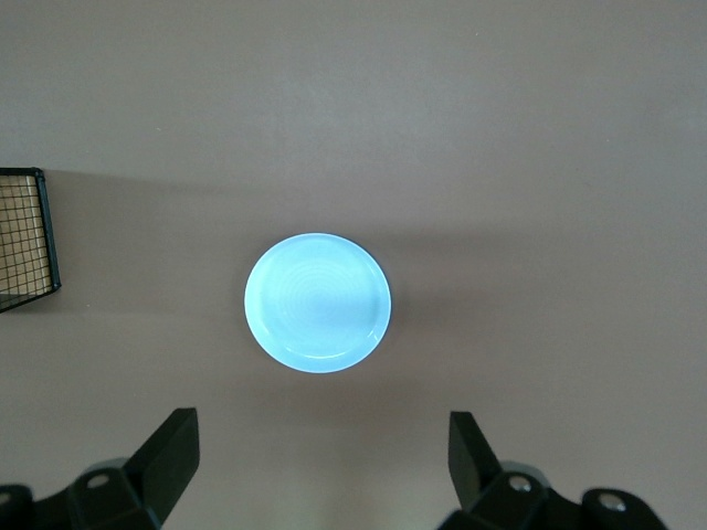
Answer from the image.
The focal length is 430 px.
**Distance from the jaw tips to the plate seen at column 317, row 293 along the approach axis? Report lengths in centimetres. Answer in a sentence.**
The along-axis distance from the fingertips to the plate seen at column 317, row 293 works out to 39 centimetres.

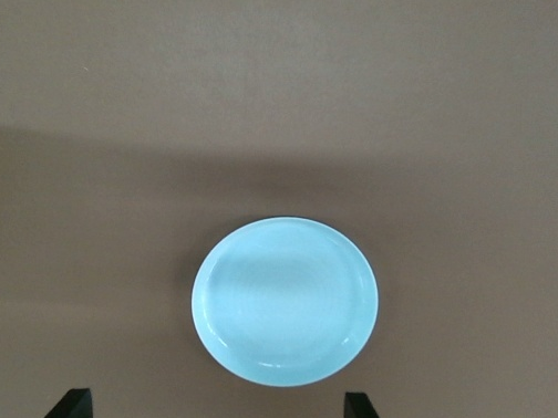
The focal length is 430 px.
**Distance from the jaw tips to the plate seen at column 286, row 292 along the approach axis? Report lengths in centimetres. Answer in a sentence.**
The along-axis distance from the fingertips to the plate seen at column 286, row 292 works out to 27 centimetres.

